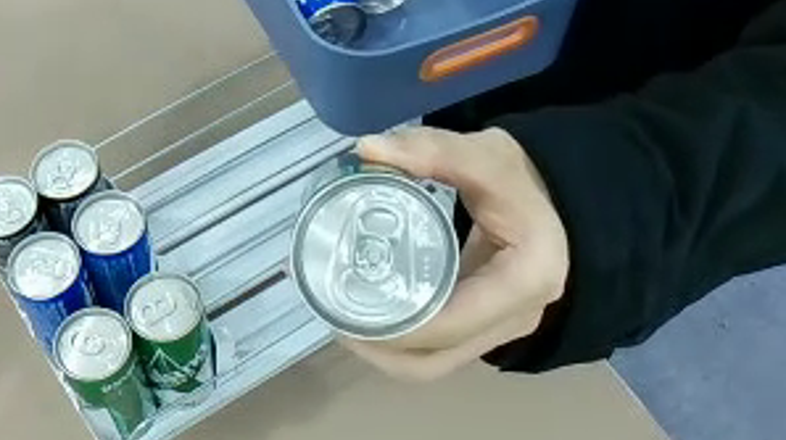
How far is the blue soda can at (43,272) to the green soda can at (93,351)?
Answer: About 7.1 cm apart.
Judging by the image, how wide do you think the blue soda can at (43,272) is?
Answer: Just about 5.3 cm.
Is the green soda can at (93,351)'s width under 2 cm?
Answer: nope
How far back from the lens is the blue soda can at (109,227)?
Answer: Its depth is about 63.6 cm.
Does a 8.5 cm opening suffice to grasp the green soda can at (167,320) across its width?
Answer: yep
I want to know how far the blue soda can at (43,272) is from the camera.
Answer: It's 62.0 cm away.
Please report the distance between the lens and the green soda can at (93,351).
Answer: Around 59.8 cm.
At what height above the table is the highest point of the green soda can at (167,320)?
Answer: It reaches 14.1 cm.
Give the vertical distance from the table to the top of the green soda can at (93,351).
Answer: Its top is 14.1 cm up.
